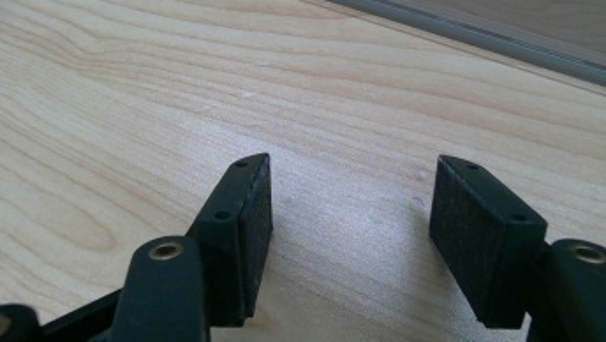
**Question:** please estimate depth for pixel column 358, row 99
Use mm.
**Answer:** 131 mm

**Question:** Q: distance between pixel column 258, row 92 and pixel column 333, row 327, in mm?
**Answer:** 80 mm

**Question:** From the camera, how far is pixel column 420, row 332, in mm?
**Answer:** 93 mm

